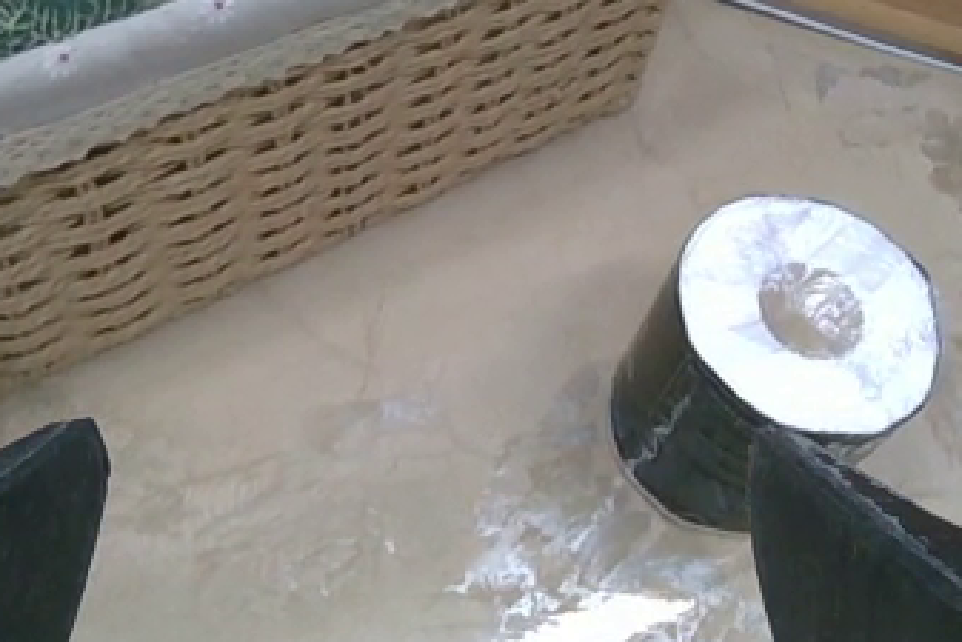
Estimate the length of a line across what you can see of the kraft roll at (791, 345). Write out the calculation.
Actual size ≈ 13.5 cm
Edges: (695, 522), (861, 220)
Apparent size = √((861 - 695)² + (522 - 220)²) = 345 px
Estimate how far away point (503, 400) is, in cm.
47.3
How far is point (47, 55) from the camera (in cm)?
30.8
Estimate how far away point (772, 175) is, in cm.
56.1
